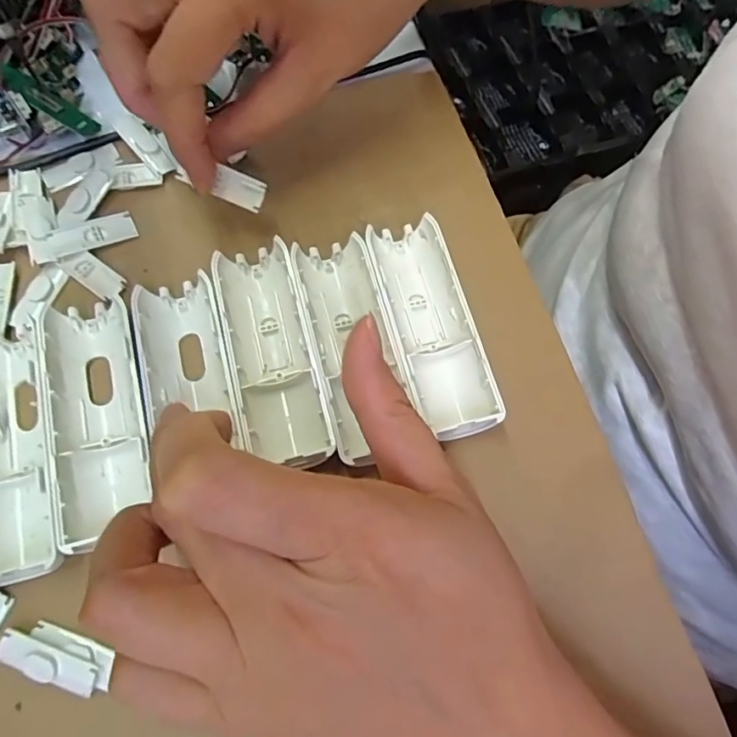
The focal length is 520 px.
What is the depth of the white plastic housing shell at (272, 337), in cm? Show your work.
Opposite edges: (241, 254), (297, 468)
Actual size ~ 8.9 cm
Size in pixels = sqrt((297 - 241)**2 + (468 - 254)**2) = 221 px
Distance = focal length * actual size / size in pixels = 520 * 8.9 / 221 = 20.9 cm
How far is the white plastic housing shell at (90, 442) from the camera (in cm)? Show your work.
Opposite edges: (70, 306), (90, 551)
Actual size ~ 9.4 cm
Size in pixels = sqrt((90 - 70)**2 + (551 - 306)**2) = 246 px
Distance = focal length * actual size / size in pixels = 520 * 9.4 / 246 = 19.9 cm
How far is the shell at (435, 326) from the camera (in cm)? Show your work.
Opposite edges: (387, 229), (462, 437)
Actual size ~ 9.3 cm
Size in pixels = sqrt((462 - 387)**2 + (437 - 229)**2) = 221 px
Distance = focal length * actual size / size in pixels = 520 * 9.3 / 221 = 21.9 cm
